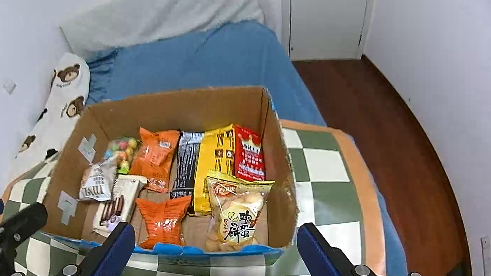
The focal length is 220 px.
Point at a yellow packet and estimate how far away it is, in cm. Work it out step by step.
Position in the image: (217, 143)
Opposite edges: (197, 167), (234, 172)
Size in the image = √((234 - 197)² + (172 - 167)²) = 37 px
Real size ≈ 5.8 cm
Distance from the camera = focal length × real size / size in the image = 220 × 5.8 / 37 = 34.5 cm
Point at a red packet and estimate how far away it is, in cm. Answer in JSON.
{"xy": [249, 156], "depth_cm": 36.0}
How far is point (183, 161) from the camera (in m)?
0.37
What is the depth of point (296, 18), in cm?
148.8
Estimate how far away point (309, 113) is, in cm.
84.5
